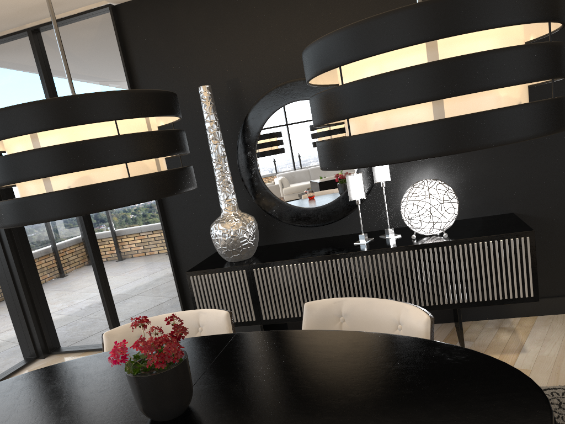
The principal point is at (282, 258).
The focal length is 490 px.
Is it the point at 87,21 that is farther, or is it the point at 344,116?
the point at 87,21

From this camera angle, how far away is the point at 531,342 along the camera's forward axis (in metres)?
3.12

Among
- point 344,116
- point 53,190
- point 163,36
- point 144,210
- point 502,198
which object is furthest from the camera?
point 144,210

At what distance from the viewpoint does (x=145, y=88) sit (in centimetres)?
376

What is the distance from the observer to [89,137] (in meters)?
1.15

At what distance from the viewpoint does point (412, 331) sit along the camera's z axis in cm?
183

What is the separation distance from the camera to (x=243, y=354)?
5.98 ft

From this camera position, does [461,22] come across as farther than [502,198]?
No

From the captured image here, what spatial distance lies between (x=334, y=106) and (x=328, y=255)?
7.21 feet

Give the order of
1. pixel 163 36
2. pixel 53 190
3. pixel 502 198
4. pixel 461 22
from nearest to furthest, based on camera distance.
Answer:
pixel 461 22 → pixel 53 190 → pixel 502 198 → pixel 163 36

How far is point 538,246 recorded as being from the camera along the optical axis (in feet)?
11.1

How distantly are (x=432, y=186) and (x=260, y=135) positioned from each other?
1353 millimetres

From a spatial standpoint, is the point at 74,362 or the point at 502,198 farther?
the point at 502,198

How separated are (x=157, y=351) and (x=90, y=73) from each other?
319 cm

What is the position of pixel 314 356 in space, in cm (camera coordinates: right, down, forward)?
(11, 34, 169)

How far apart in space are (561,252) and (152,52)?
130 inches

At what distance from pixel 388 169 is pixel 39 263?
320 cm

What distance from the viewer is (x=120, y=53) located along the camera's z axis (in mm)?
3675

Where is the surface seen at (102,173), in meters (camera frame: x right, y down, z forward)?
(-0.44, -0.21, 1.18)

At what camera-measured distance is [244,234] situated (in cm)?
335

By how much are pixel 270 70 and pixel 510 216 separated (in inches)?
76.8

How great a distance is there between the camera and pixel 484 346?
3.18 meters

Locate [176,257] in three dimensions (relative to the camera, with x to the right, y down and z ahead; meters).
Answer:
(-0.88, -0.01, 4.08)
